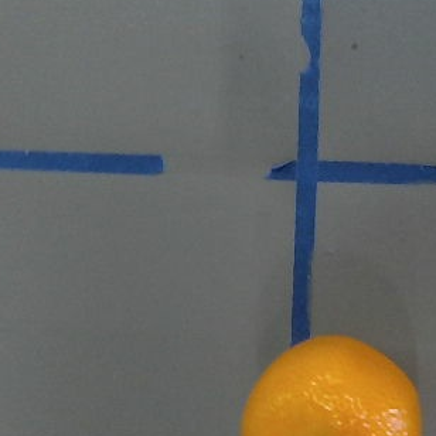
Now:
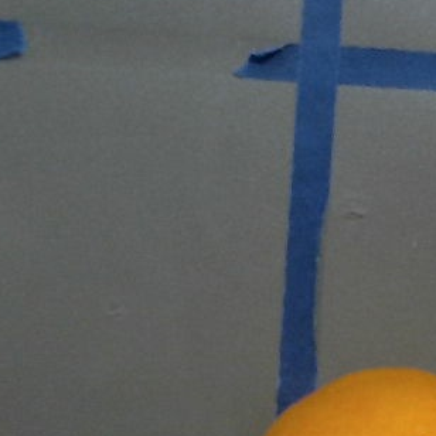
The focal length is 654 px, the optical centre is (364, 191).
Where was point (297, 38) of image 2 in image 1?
[296, 157]
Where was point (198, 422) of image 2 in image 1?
[251, 359]
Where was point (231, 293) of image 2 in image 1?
[266, 293]
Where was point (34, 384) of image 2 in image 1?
[174, 336]
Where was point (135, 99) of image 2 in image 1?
[216, 193]
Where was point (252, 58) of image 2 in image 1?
[273, 169]
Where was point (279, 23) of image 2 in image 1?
[286, 149]
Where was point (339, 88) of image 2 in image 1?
[318, 183]
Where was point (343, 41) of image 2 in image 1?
[319, 158]
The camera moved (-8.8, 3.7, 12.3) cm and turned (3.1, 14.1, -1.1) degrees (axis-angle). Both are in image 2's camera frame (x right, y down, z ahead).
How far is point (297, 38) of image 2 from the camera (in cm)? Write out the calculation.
Same point in image 1: (296, 157)
Lens distortion: small
Corrected for the turn = (296, 157) rotated by (-3.1, -14.1, 1.1) degrees = (126, 189)
Shift in x = 126 - 297 = -171 px
Pixels from centre = 126 - 364 = -238 px
Depth = (focal length · move right - pixels from centre · move ahead) / shift = (654 · (-8.8) - (-238) · 12.3) / (-171) = (-5755.2 - (-2927.4)) / (-171) = -2827.8 / (-171) = 16.5 cm
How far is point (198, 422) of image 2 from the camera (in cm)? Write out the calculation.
Same point in image 1: (251, 359)
Lens distortion: small
Corrected for the turn = (251, 359) rotated by (-3.1, -14.1, 1.1) degrees = (67, 408)
Shift in x = 67 - 198 = -131 px
Pixels from centre = 67 - 364 = -297 px
Depth = (focal length · move right - pixels from centre · move ahead) / shift = (654 · (-8.8) - (-297) · 12.3) / (-131) = (-5755.2 - (-3653.1)) / (-131) = -2102.1 / (-131) = 16.0 cm
